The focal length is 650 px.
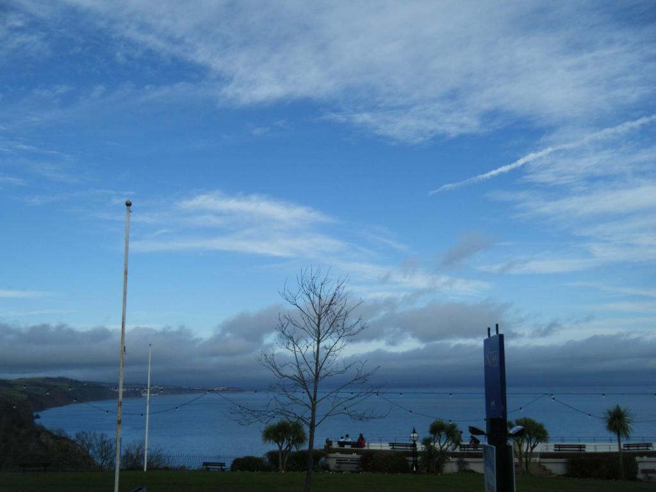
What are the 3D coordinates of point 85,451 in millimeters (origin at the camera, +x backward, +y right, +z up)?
(-45938, -17131, -14506)

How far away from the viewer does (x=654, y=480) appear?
3481 centimetres

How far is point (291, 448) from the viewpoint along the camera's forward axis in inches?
1436

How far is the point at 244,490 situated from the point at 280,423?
35.3ft

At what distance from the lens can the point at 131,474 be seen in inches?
1193

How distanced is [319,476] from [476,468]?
12681mm

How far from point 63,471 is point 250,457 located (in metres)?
10.2

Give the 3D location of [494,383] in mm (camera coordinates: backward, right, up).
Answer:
(-12500, 3208, -2642)

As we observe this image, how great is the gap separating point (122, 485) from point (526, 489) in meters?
15.7

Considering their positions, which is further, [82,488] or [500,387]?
[82,488]

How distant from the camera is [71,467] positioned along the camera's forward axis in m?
38.8

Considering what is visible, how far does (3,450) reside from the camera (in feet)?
180

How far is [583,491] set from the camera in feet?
81.7

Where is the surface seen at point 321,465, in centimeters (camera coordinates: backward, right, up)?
(-3869, -36, -1305)

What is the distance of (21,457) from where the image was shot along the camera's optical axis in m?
44.9

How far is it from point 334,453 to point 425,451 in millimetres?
7918

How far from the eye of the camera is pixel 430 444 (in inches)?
1348

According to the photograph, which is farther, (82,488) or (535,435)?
(535,435)

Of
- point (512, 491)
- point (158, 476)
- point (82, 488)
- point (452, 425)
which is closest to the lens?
point (512, 491)

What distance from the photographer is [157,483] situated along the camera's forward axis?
84.1 feet

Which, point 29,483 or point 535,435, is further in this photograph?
point 535,435

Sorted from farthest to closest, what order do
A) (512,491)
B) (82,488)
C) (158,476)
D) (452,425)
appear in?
(452,425)
(158,476)
(82,488)
(512,491)

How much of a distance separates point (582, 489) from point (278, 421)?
15.5 meters
